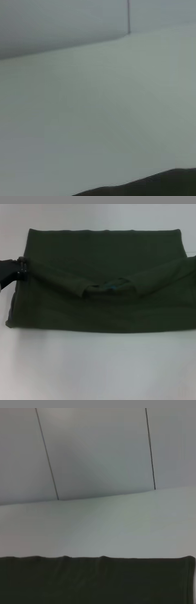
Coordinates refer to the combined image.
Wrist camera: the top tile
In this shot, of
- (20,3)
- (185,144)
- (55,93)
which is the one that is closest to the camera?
(185,144)

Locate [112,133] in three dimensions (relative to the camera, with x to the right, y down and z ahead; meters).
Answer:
(0.016, 0.037, 0.590)

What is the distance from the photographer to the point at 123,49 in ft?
2.894

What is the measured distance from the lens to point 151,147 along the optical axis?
21.79 inches

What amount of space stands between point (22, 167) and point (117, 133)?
0.117 m

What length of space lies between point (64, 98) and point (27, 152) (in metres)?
0.154

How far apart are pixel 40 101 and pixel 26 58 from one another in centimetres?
19.6

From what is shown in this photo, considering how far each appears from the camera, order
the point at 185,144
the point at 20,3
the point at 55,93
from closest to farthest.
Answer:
the point at 185,144 → the point at 55,93 → the point at 20,3

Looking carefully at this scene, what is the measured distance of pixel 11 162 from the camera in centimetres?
53.4

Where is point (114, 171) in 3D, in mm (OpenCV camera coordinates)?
(15, 67, 511)

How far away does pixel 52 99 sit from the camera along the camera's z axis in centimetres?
69.3

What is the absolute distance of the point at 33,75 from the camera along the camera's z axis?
786 mm

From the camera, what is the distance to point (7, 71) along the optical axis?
2.665 ft

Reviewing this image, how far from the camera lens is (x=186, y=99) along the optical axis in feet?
2.203

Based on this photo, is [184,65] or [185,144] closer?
[185,144]

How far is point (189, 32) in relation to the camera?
95.3 centimetres

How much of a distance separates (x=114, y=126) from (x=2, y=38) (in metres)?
0.341

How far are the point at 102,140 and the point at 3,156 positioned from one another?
0.104m

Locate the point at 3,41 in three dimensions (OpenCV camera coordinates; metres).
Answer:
(-0.151, -0.091, 0.874)

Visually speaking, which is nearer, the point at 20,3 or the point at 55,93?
the point at 55,93

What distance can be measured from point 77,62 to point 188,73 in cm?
16.7

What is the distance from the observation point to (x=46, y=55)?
0.882 metres

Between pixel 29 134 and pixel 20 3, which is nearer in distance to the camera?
pixel 29 134
